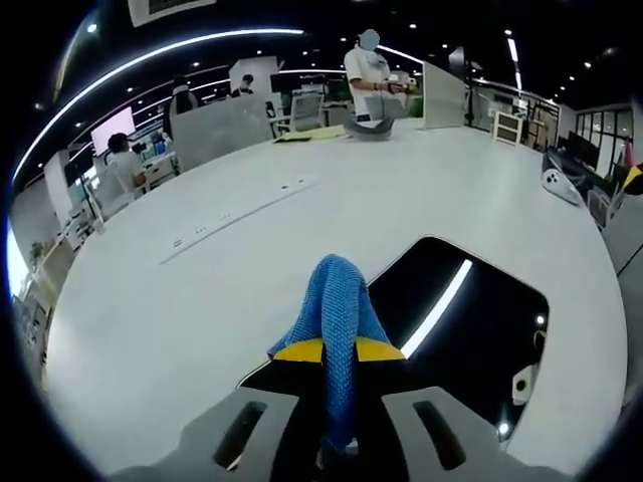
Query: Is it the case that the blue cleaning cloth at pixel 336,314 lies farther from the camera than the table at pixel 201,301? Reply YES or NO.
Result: NO
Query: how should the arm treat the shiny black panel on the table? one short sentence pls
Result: Touch it lightly and avoid dragging anything hard across it, since the glossy surface could scratch.
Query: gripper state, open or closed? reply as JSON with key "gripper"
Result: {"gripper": "closed"}
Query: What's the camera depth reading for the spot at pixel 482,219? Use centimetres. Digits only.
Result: 23.4
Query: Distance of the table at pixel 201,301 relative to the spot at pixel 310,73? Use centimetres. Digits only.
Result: 668.4
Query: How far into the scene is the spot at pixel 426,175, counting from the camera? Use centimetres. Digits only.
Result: 35.8
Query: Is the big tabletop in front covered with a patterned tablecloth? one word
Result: No
